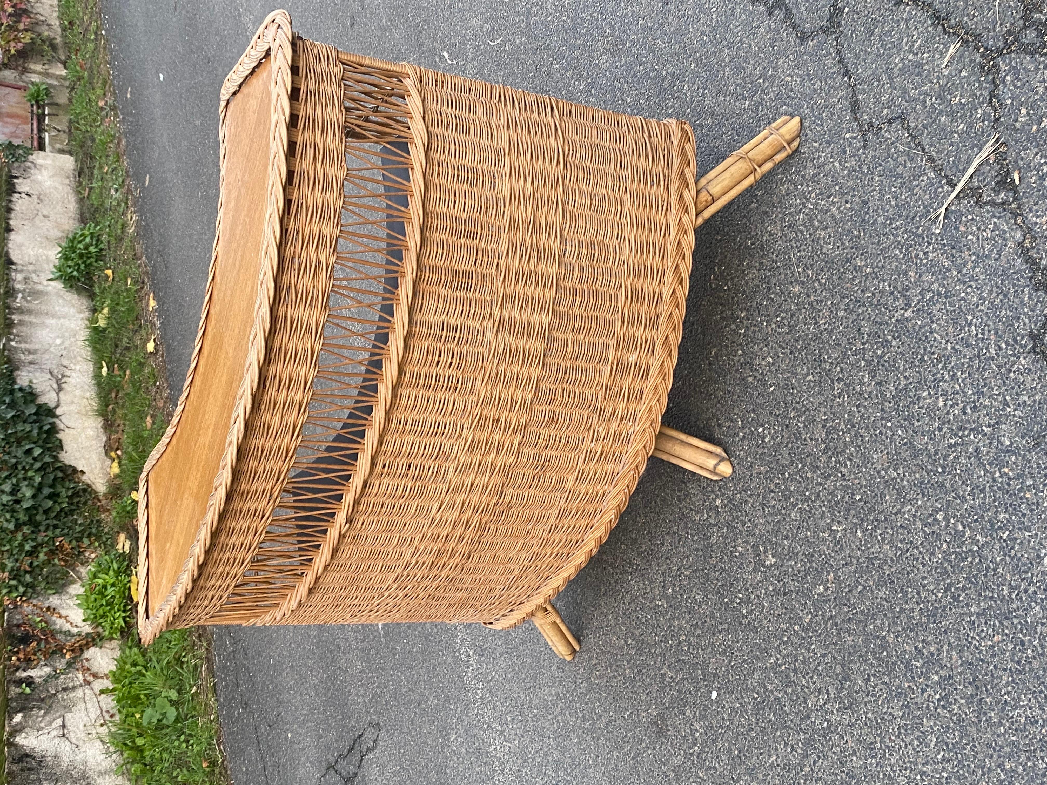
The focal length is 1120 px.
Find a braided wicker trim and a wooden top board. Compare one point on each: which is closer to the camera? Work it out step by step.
Braided wicker trim: at (269, 251), depth ≈ 179.0 cm
Wooden top board: at (219, 338), depth ≈ 224.3 cm
Compare the depths: 179.0 < 224.3
Closer to the camera: braided wicker trim
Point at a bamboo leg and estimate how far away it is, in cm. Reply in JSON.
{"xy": [745, 168], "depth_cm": 226.4}
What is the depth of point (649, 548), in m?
2.644
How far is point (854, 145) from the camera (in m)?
2.207
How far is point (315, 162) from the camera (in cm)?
183.4
